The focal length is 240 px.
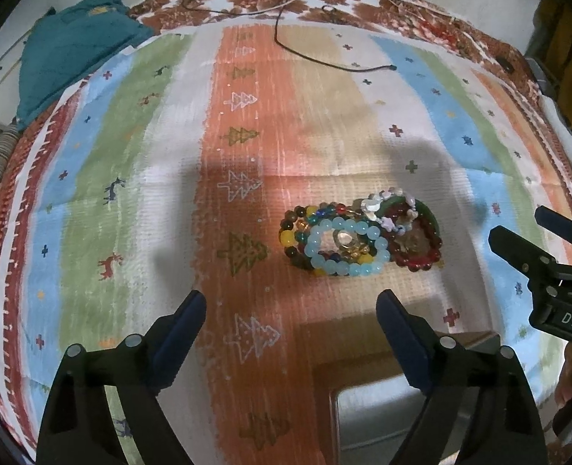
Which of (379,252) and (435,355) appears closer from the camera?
(435,355)

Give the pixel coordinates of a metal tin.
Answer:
(380, 412)

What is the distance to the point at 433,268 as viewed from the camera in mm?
201

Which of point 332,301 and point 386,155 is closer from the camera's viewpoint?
point 332,301

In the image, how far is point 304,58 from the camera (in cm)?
30.4

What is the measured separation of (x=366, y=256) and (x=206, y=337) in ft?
0.493

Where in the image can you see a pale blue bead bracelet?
(343, 252)

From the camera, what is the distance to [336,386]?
11.3 cm

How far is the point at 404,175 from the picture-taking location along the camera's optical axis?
0.769 feet

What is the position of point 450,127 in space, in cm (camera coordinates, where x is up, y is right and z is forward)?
(16.2, 25.1, 27.4)

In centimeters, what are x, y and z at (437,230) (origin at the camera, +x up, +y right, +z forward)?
(0.2, 15.6, 21.0)

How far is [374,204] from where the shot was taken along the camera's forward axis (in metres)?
0.212

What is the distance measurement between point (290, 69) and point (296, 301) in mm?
314

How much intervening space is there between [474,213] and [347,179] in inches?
6.72

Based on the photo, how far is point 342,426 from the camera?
0.324 feet

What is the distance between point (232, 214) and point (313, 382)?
0.158m

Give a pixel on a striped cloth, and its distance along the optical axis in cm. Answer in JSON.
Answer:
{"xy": [249, 192], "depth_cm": 21.6}

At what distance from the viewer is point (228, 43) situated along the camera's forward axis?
1.036ft

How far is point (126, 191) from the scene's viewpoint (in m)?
0.206

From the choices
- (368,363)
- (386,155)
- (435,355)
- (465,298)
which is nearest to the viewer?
(435,355)
